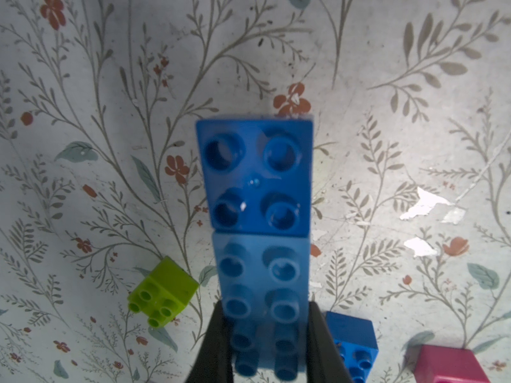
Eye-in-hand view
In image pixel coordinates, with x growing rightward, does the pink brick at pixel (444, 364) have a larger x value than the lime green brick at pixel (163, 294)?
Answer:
yes
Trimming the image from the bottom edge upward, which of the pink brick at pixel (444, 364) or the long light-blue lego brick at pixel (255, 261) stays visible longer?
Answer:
the long light-blue lego brick
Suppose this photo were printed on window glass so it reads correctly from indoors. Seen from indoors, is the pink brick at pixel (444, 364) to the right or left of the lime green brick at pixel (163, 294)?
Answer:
right
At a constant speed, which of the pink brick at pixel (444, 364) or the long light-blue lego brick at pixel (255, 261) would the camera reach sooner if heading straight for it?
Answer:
the long light-blue lego brick
